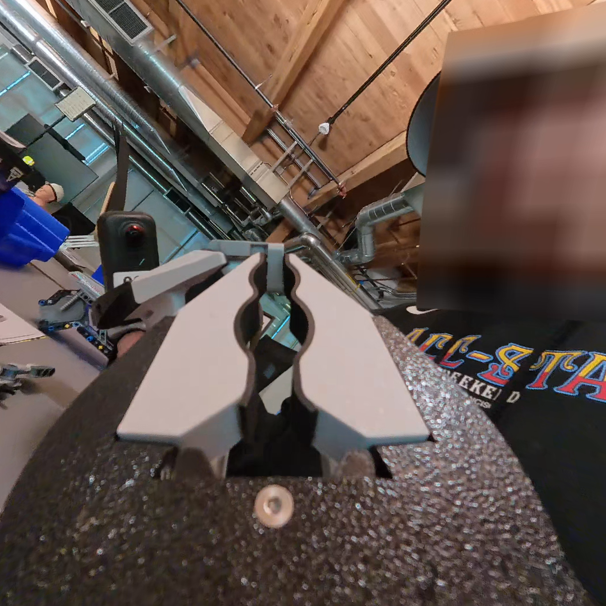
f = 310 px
1. Distance of pixel (x=412, y=336) from camera < 19 cm? True or false?
false
2. which is deeper pixel (x=413, y=58) or pixel (x=126, y=16)
pixel (x=126, y=16)
3. Pixel (x=563, y=507) is it farther from camera than pixel (x=565, y=597)? True or false?
true
4. How far away from the viewer does pixel (x=48, y=450) sit? Use cm. Number only.
5.8
5. the camera and pixel (x=304, y=183) more than 780 cm apart? True or false?
false
6. What's the length of the vector from pixel (x=563, y=507) to pixel (x=48, y=450)? Use cm. Number only.
22.4
